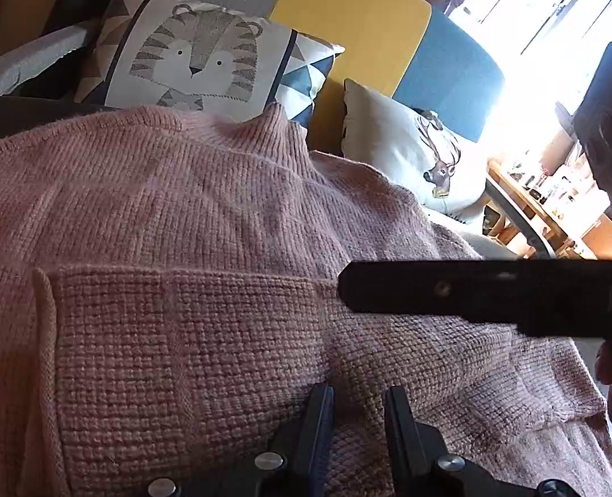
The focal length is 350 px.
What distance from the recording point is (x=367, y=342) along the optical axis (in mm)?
135

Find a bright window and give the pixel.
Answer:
(580, 13)

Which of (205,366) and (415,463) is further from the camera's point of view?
(205,366)

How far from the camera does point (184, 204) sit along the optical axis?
0.560 ft

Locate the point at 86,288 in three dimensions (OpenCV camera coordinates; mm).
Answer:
(-73, 10, 99)

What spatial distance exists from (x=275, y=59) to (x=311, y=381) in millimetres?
673

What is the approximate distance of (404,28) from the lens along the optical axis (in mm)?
758

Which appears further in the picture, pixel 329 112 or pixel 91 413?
pixel 329 112

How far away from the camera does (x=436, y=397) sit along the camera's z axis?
0.13 m

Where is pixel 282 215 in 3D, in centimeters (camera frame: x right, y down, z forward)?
(-1.3, -1.8, 19.6)

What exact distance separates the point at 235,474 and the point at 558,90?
1.89 metres

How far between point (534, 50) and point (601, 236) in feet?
4.36

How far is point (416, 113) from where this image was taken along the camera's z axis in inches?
31.86

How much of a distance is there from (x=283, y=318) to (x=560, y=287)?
0.09 m

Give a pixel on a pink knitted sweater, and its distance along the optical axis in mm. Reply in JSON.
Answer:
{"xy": [165, 224], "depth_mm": 155}

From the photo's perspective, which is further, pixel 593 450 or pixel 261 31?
pixel 261 31

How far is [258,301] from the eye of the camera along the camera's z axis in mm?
127

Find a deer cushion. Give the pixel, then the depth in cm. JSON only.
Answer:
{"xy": [409, 155], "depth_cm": 76.1}

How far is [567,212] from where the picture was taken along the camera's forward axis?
1.21m

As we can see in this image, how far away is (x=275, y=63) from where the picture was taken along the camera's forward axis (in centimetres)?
63.3
